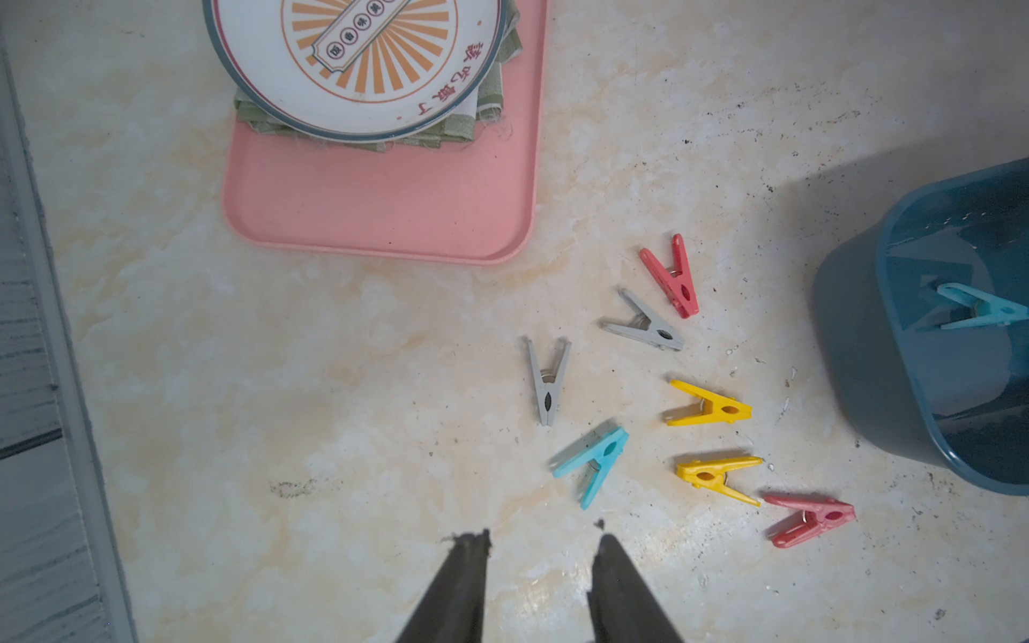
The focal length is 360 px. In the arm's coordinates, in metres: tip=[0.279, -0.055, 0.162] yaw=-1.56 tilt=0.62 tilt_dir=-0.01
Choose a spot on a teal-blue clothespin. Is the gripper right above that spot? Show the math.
Teal-blue clothespin: pixel (605, 451)
Spot straight below the gripper: (521, 452)
Offset right in the picture ≈ 0.056 m
Offset up in the picture ≈ 0.001 m
Picture right, in the arm's axes = (cos(yaw), sin(yaw)) = (cos(-1.56), sin(-1.56)) = (0.011, -1.000)
Picture up, in the arm's axes = (-sin(yaw), cos(yaw)) = (1.000, 0.011)
Move = offset right × picture right + offset up × picture up = 0.056 × (0.011, -1.000) + 0.001 × (1.000, 0.011) = (0.002, -0.056) m
New position = tip + move = (0.279, -0.055) + (0.002, -0.056) = (0.281, -0.111) m
Distance to move = √(0.002² + (-0.056)²) = 0.056 m
Lined up (within 0.02 m)? 0.056 ≥ 0.02, so no
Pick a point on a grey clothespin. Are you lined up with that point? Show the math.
Grey clothespin: pixel (655, 333)
Spot straight below the gripper: (521, 452)
Offset right in the picture ≈ 0.091 m
Offset up in the picture ≈ 0.075 m
Picture right, in the arm's axes = (cos(yaw), sin(yaw)) = (cos(-1.56), sin(-1.56)) = (0.011, -1.000)
Picture up, in the arm's axes = (-sin(yaw), cos(yaw)) = (1.000, 0.011)
Move = offset right × picture right + offset up × picture up = 0.091 × (0.011, -1.000) + 0.075 × (1.000, 0.011) = (0.076, -0.090) m
New position = tip + move = (0.279, -0.055) + (0.076, -0.090) = (0.355, -0.145) m
Distance to move = √(0.076² + (-0.090)²) = 0.118 m
Lined up (within 0.02 m)? 0.118 ≥ 0.02, so no
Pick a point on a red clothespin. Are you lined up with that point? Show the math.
Red clothespin: pixel (677, 279)
Spot straight below the gripper: (521, 452)
Offset right in the picture ≈ 0.107 m
Offset up in the picture ≈ 0.110 m
Picture right, in the arm's axes = (cos(yaw), sin(yaw)) = (cos(-1.56), sin(-1.56)) = (0.011, -1.000)
Picture up, in the arm's axes = (-sin(yaw), cos(yaw)) = (1.000, 0.011)
Move = offset right × picture right + offset up × picture up = 0.107 × (0.011, -1.000) + 0.110 × (1.000, 0.011) = (0.111, -0.106) m
New position = tip + move = (0.279, -0.055) + (0.111, -0.106) = (0.390, -0.161) m
Distance to move = √(0.111² + (-0.106)²) = 0.153 m
Lined up (within 0.02 m)? 0.153 ≥ 0.02, so no
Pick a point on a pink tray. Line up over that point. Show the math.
Pink tray: pixel (445, 204)
Spot straight below the gripper: (521, 452)
Offset right in the picture ≈ -0.056 m
Offset up in the picture ≈ 0.165 m
Picture right, in the arm's axes = (cos(yaw), sin(yaw)) = (cos(-1.56), sin(-1.56)) = (0.011, -1.000)
Picture up, in the arm's axes = (-sin(yaw), cos(yaw)) = (1.000, 0.011)
Move = offset right × picture right + offset up × picture up = -0.056 × (0.011, -1.000) + 0.165 × (1.000, 0.011) = (0.164, 0.058) m
New position = tip + move = (0.279, -0.055) + (0.164, 0.058) = (0.443, 0.003) m
Distance to move = √(0.164² + 0.058²) = 0.174 m
Lined up to begin with (within 0.02 m)? 0.174 ≥ 0.02, so no
